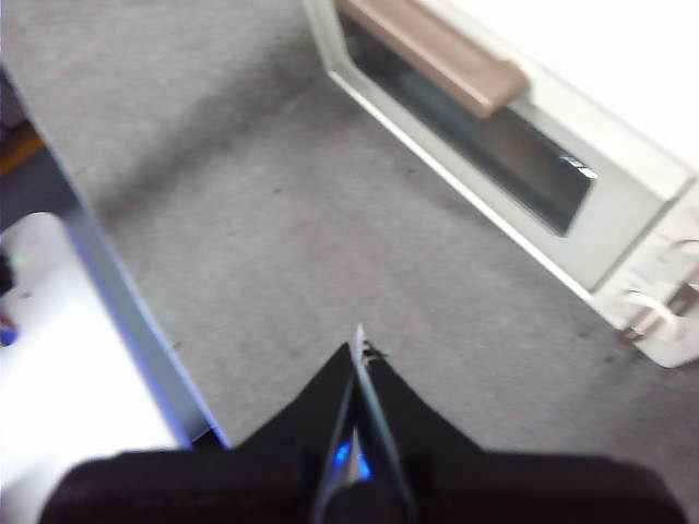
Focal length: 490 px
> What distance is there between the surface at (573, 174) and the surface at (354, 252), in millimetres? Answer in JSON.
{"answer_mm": 201}
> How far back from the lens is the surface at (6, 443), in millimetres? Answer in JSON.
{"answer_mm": 403}
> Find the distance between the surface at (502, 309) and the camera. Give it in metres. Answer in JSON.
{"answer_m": 0.377}
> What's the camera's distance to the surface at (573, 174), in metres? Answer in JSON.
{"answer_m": 0.252}
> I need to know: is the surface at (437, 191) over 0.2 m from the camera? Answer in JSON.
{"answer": true}
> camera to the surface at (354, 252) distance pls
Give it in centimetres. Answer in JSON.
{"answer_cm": 41.4}
